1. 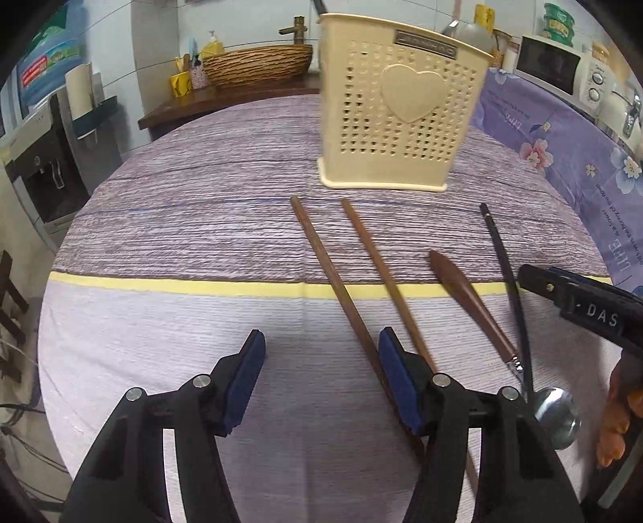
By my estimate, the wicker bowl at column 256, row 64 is 50.7 cm from the camera.
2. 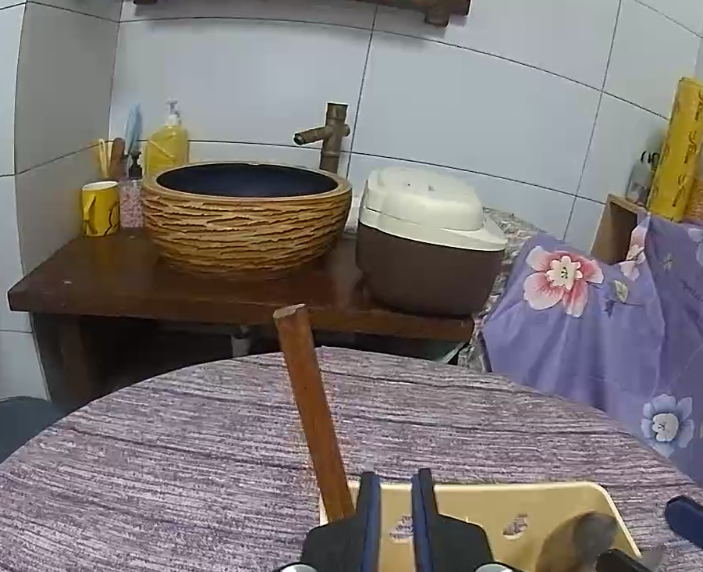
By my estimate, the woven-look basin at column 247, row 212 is 68.5 cm from the camera.
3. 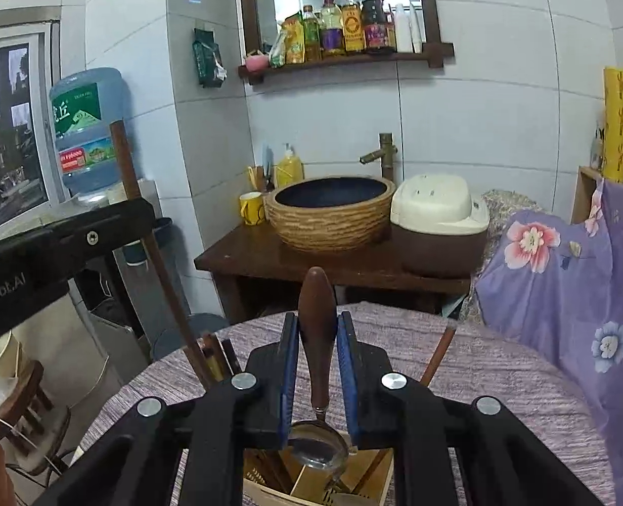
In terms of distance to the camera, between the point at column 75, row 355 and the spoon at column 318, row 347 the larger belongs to the point at column 75, row 355.
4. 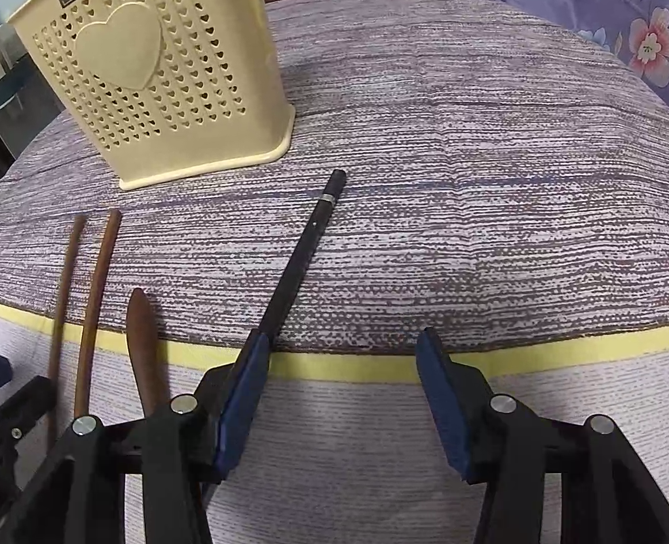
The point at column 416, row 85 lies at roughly 22.0 cm from the camera.
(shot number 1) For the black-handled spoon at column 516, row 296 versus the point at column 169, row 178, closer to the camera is the black-handled spoon at column 516, row 296.
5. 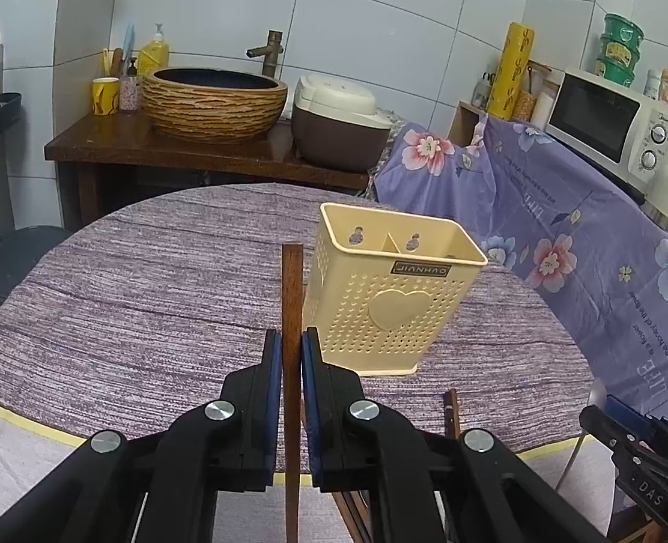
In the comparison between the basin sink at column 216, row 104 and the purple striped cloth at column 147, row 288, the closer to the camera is the purple striped cloth.
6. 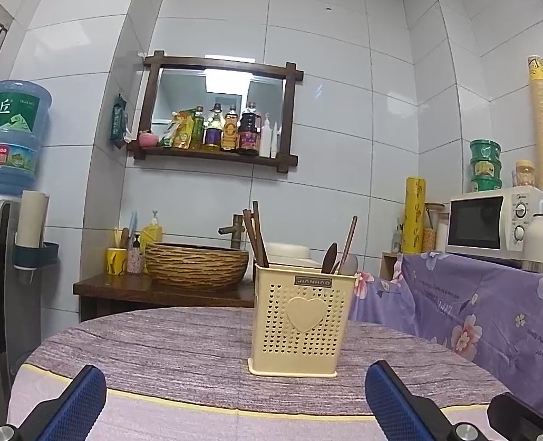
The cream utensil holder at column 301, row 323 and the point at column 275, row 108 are 129.7 cm apart.
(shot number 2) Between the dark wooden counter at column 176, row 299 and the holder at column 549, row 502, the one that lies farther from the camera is the dark wooden counter.
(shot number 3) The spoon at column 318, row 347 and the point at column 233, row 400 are 5.3 cm apart.
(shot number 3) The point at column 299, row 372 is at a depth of 47.6 cm.
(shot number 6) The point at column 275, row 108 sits 152.2 cm from the camera.
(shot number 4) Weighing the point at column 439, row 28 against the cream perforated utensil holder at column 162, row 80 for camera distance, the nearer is the cream perforated utensil holder at column 162, row 80.
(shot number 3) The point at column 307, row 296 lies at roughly 12.6 cm from the camera.
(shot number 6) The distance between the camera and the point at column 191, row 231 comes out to 141.4 cm.
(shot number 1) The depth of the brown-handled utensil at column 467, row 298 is 13.7 cm.
